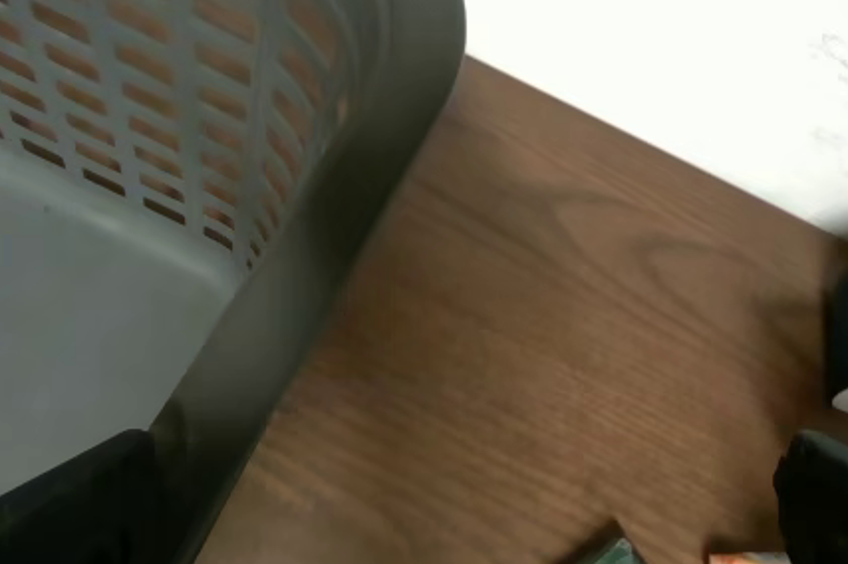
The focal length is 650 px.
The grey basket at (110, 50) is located 244 mm from the end effector's fingertips.
